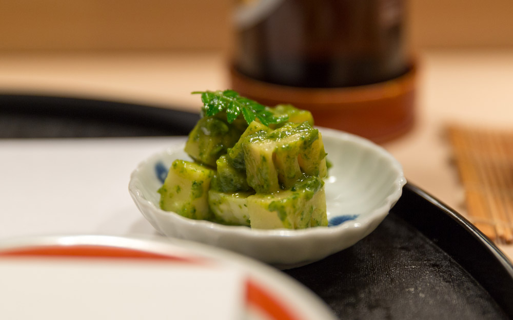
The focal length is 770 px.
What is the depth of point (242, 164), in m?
0.267
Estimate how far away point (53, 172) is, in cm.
34.5
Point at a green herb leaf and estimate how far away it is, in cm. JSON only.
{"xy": [236, 107], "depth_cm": 27.6}
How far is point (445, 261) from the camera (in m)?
0.267
